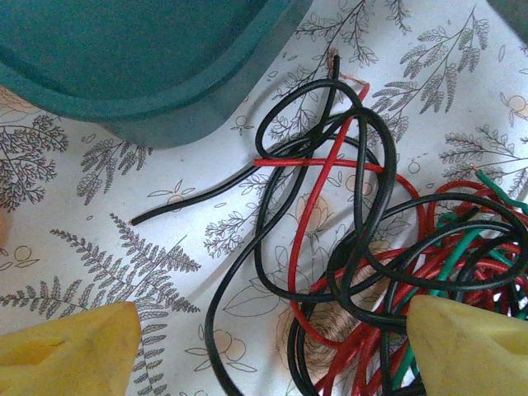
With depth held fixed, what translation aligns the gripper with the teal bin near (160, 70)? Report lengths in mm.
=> 56 to the left, 59 up
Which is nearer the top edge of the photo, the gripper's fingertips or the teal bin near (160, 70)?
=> the teal bin near (160, 70)
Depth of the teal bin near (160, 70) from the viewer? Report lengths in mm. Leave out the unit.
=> 162
